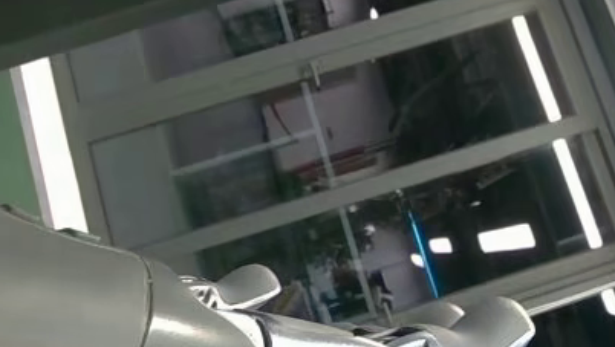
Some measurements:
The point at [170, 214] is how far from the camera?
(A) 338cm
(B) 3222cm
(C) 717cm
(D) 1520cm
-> A
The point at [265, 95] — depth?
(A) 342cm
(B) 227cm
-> A
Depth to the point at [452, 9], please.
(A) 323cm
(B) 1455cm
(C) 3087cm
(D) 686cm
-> A
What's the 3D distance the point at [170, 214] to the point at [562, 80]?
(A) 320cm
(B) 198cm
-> B
